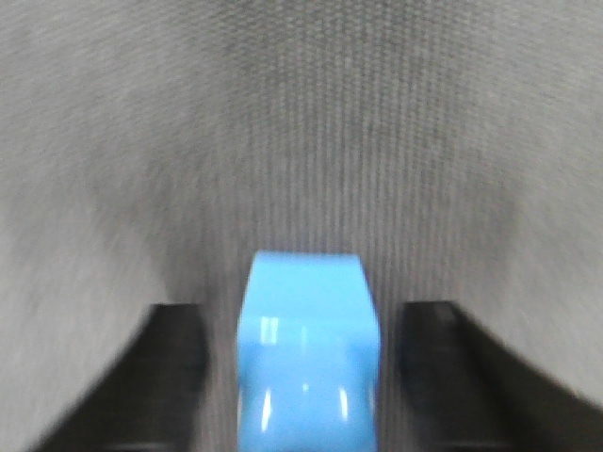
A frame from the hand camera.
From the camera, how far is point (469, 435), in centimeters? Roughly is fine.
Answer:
7 centimeters
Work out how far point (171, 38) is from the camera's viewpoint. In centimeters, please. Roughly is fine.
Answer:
12 centimeters
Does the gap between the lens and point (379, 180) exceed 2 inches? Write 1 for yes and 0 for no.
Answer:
1
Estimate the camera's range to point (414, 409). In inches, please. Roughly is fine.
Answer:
4 inches
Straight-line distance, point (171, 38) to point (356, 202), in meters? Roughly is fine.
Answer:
0.07 meters
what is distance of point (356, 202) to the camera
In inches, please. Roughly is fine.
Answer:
5 inches
